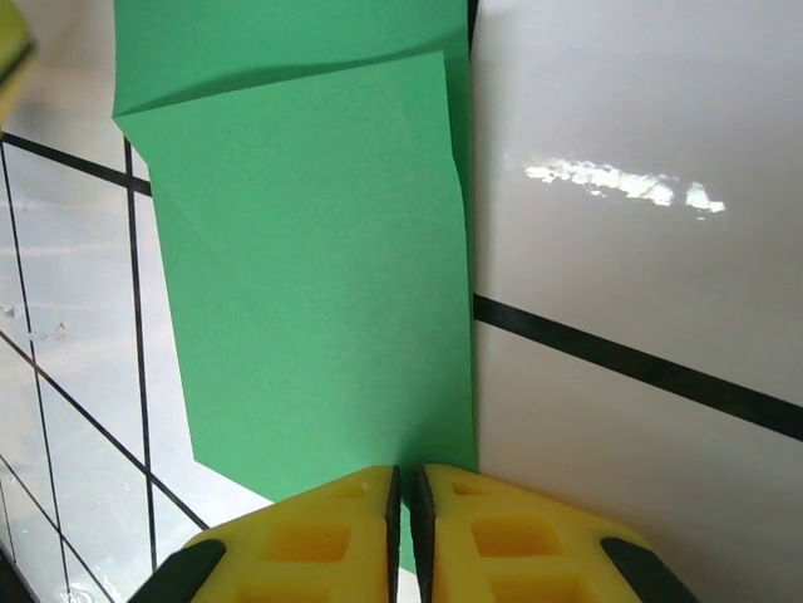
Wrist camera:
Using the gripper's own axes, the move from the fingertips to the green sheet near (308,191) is 1.9 cm left, 5.1 cm up and 2.2 cm forward.
